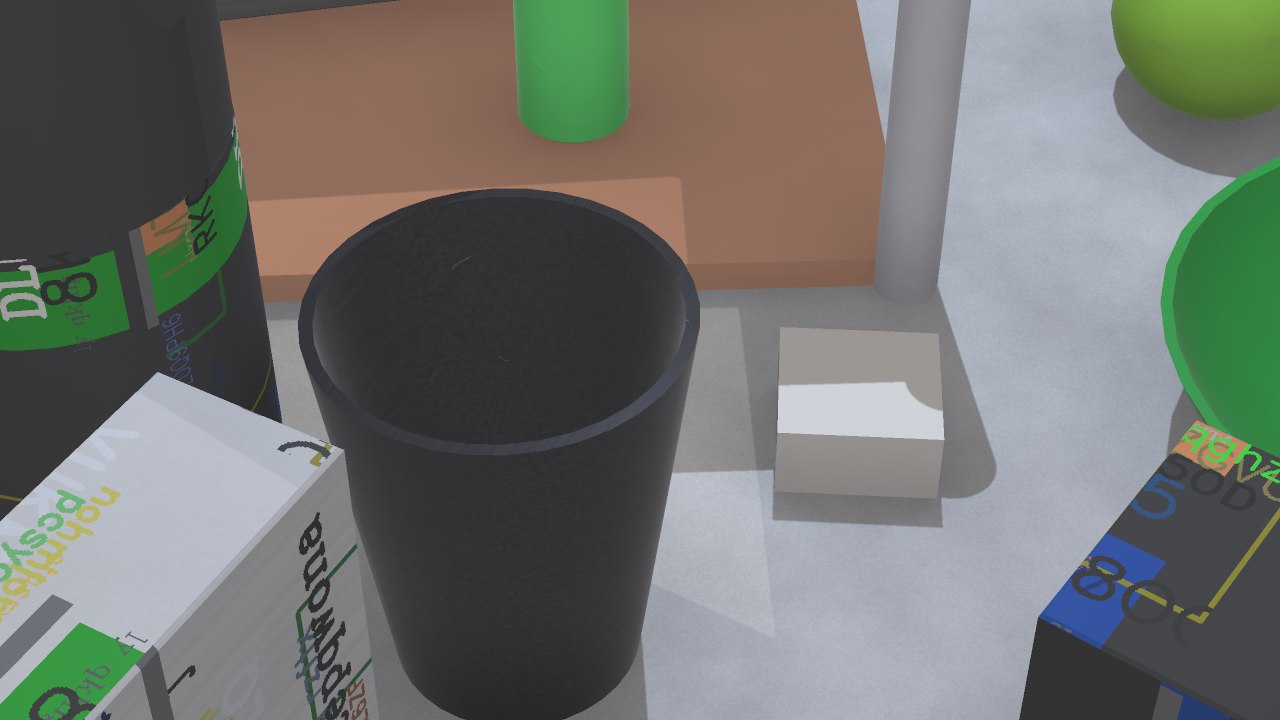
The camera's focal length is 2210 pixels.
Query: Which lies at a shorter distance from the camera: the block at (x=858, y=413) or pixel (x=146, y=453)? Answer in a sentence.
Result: The block at (x=858, y=413) and pixel (x=146, y=453) differ in depth, and the closer of them is pixel (x=146, y=453).
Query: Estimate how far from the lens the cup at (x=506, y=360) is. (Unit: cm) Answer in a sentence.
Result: The range from the camera to the cup at (x=506, y=360) is 51.1 cm.
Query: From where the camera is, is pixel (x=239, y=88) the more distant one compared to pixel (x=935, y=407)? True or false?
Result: true
